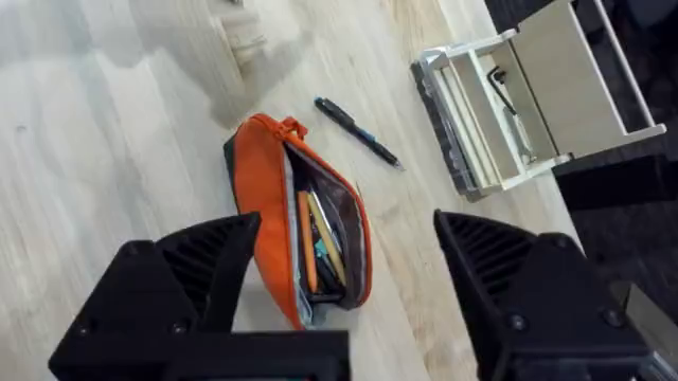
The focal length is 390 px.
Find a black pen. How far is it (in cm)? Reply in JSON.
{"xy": [325, 105], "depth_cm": 47.5}
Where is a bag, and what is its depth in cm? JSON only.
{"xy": [283, 180], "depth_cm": 36.6}
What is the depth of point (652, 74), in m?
2.11
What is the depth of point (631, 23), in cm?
147.0
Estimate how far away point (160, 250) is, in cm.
13.9
